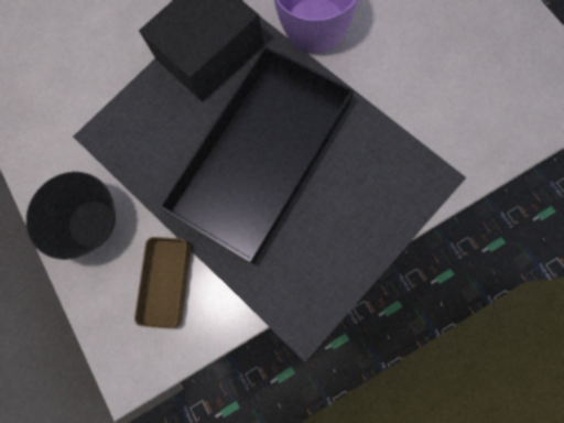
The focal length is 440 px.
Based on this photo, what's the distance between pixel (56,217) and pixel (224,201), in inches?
~10.2 inches.
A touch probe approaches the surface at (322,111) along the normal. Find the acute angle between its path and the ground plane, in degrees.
~90°.
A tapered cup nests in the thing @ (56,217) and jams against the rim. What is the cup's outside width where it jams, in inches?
~5.0 inches.
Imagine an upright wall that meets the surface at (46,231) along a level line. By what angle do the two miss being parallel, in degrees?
~23°.
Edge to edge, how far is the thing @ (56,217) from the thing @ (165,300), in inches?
~2.0 inches.
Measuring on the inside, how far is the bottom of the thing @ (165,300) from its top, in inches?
~1.0 inches.
